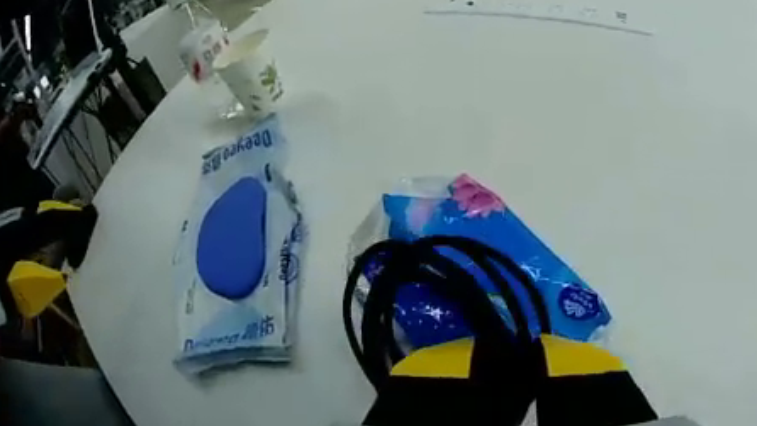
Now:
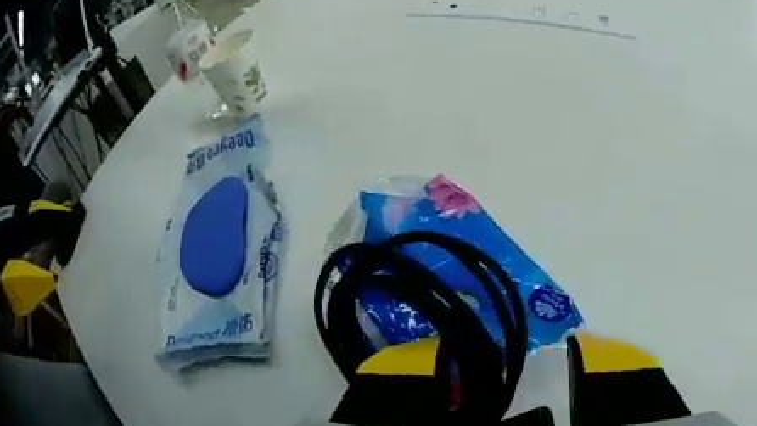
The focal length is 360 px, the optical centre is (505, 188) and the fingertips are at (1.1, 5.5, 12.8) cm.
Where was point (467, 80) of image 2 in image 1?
[486, 78]
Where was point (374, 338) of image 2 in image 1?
[400, 341]
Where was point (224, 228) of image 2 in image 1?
[243, 229]
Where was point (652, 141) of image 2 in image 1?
[672, 139]
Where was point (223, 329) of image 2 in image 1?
[243, 333]
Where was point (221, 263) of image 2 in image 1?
[240, 265]
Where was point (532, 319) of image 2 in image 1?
[559, 319]
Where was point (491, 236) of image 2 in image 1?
[517, 235]
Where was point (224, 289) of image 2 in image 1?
[244, 291]
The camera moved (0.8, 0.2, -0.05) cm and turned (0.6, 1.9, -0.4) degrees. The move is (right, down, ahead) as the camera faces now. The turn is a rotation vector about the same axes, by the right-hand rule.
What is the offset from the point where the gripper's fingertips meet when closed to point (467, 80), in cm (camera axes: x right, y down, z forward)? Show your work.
Same point in image 1: (486, 78)
Lens distortion: small
With the camera's turn undone = (486, 78) rotated by (-0.6, -1.9, 0.4) degrees = (475, 82)
Disparity in x = 475 - 467 = 8 px, too small to triangulate
Depth by eye ≈ 32.4 cm
Right of the camera ≈ -3.6 cm
Down from the camera ≈ -10.1 cm
From the fingertips = (right, down, depth) - fingertips = (-3.6, -10.1, 32.4) - (1.1, 5.5, 12.8) = (-4.7, -15.6, 19.6) cm
Between the fingers? no
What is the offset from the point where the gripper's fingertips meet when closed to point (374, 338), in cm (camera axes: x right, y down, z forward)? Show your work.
Same point in image 1: (400, 341)
Lens distortion: too large to triangulate
Depth by eye ≈ 16.2 cm
Right of the camera ≈ -6.6 cm
Down from the camera ≈ 7.6 cm
From the fingertips = (right, down, depth) - fingertips = (-6.6, 7.6, 16.2) - (1.1, 5.5, 12.8) = (-7.7, 2.1, 3.4) cm
Between the fingers? no
